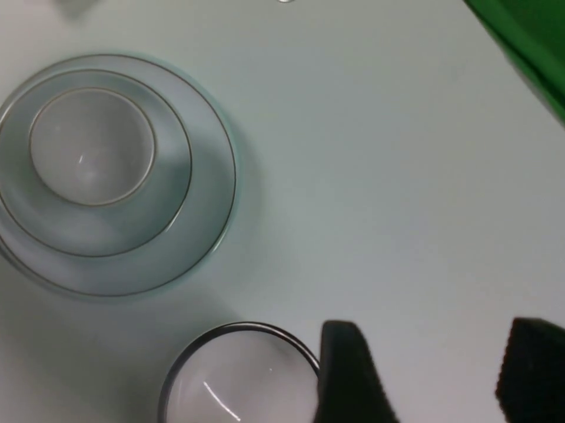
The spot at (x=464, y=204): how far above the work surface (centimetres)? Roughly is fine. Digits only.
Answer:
0
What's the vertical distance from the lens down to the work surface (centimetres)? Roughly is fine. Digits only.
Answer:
40
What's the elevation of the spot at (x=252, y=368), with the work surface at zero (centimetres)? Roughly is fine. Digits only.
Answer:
3
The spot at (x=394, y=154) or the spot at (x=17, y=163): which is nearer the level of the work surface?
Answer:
spot at (x=394, y=154)
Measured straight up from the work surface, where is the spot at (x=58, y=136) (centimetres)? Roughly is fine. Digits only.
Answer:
7
